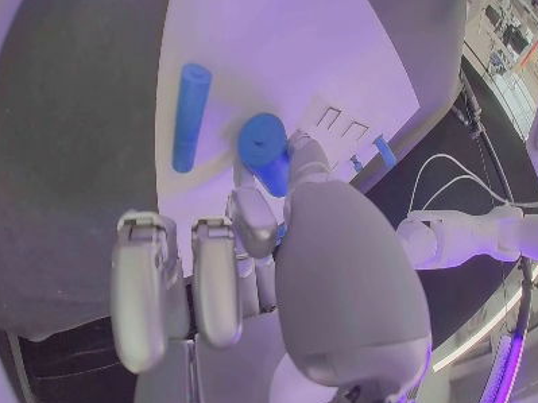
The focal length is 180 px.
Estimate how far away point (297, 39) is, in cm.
8.6
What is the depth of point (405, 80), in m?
0.18
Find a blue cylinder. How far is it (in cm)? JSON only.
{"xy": [194, 78], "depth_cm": 6.4}
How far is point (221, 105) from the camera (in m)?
0.10
